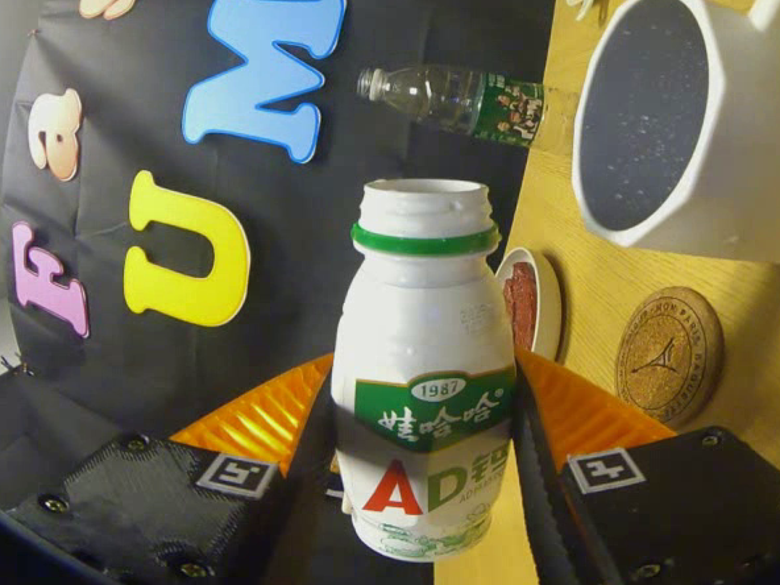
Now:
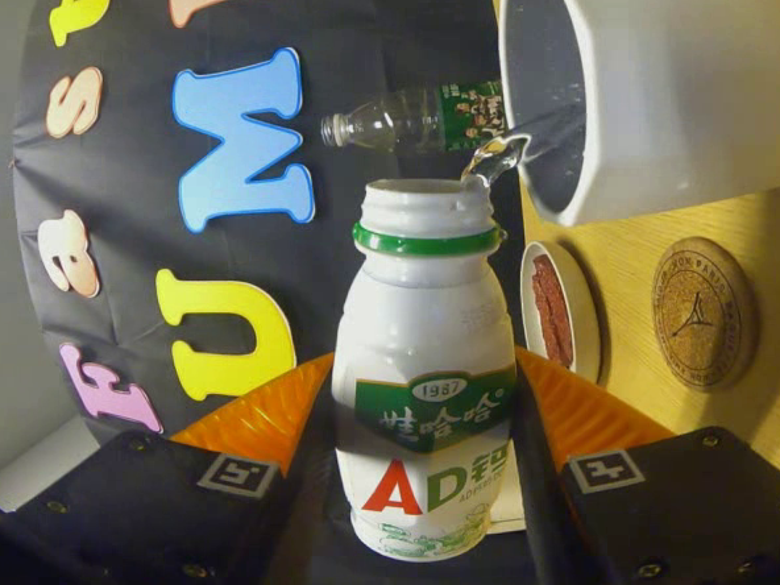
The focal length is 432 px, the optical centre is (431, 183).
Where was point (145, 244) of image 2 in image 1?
[135, 141]
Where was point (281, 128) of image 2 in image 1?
[307, 65]
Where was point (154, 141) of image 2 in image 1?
[179, 44]
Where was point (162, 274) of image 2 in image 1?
[142, 176]
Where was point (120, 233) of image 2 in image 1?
[114, 124]
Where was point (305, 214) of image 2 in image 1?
[303, 153]
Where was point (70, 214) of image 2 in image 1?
[72, 93]
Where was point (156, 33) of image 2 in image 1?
out of view
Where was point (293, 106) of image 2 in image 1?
[326, 47]
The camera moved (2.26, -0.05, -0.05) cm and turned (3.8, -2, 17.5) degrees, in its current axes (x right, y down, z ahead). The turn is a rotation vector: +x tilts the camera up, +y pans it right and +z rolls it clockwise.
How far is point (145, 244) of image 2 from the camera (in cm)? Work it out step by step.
Same point in image 1: (135, 141)
Lens distortion: too large to triangulate
Depth ≈ 77.4 cm
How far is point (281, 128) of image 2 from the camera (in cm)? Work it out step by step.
Same point in image 1: (307, 65)
Lens distortion: too large to triangulate
Depth ≈ 76.0 cm
